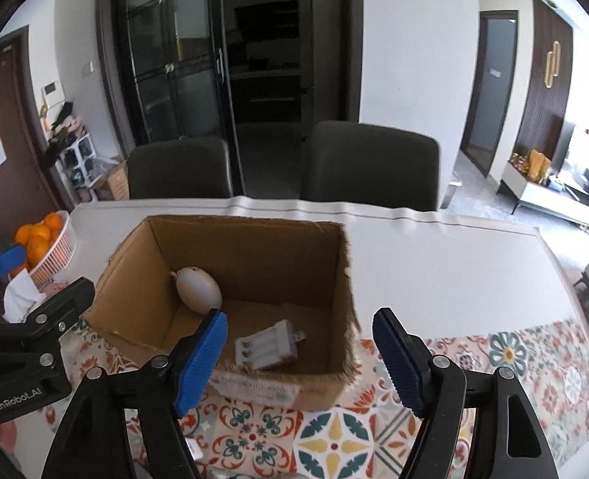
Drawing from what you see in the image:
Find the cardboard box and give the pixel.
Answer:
(336, 260)

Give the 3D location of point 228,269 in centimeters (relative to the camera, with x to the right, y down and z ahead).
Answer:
(-7.9, 3.6, 28.7)

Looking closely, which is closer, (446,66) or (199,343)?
(199,343)

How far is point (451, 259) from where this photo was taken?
38.7cm

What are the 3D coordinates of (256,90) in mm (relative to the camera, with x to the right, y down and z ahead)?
(-483, -1878, 2687)

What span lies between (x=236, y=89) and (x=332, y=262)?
10.546 feet

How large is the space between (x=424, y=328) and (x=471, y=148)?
366.6 centimetres

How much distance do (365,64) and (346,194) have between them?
0.772 meters

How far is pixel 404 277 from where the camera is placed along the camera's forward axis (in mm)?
367

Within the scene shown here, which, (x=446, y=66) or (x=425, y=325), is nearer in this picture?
(x=425, y=325)

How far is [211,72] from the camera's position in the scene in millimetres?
1107

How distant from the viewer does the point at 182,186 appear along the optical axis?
0.591 metres

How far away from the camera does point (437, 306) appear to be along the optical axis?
1.051ft

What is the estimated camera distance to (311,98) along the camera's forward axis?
1308 mm

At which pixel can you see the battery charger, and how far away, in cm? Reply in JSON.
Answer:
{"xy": [266, 348], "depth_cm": 26.4}

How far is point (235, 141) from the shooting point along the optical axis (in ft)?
4.684

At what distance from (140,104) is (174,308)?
1.604m

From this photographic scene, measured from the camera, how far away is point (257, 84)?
2.632 meters
